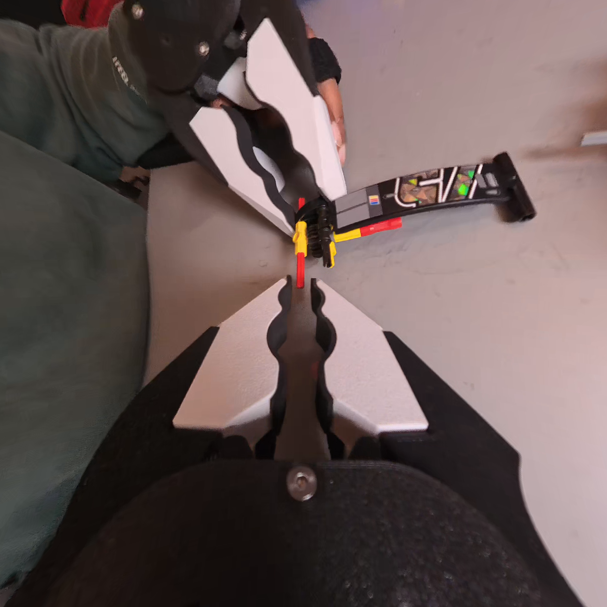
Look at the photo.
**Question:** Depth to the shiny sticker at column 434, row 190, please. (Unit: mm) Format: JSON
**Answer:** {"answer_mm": 128}

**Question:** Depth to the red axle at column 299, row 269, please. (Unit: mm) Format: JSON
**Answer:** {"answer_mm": 150}

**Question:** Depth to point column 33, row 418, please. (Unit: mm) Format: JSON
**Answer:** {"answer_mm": 163}

